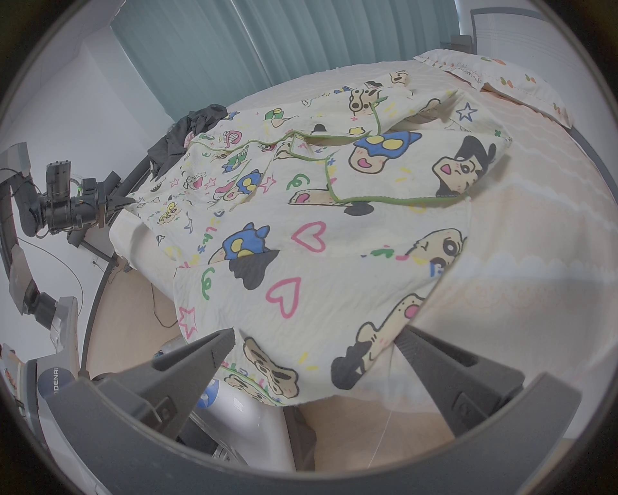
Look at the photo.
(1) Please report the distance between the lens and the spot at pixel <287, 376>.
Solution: approx. 7.9 cm
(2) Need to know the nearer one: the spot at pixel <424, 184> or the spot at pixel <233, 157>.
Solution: the spot at pixel <424, 184>
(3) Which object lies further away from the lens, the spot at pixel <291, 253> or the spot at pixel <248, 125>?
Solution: the spot at pixel <248, 125>
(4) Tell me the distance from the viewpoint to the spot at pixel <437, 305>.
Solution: approx. 7.1 cm
